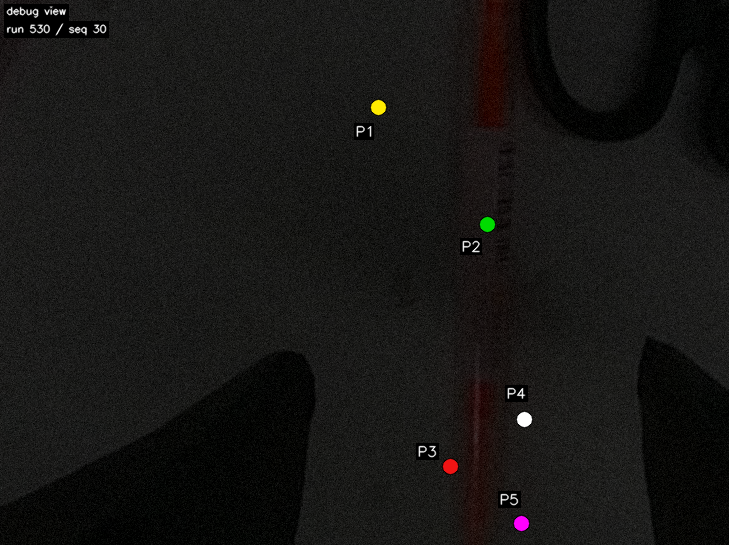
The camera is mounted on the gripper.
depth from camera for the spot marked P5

20.1 centimeters

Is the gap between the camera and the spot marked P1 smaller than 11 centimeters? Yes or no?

no

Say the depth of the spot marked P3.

20.1 centimeters

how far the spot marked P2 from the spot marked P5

6.4 centimeters

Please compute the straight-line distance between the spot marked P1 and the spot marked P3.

7.4 centimeters

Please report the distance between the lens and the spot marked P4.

19.4 centimeters

